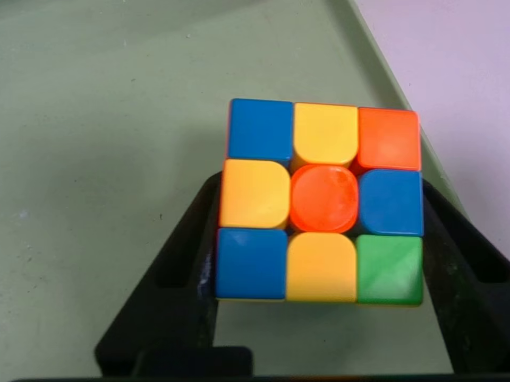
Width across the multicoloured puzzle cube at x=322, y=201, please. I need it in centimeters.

5.9 cm

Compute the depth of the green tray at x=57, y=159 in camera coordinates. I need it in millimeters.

144 mm

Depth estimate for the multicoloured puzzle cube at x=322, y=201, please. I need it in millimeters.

99 mm

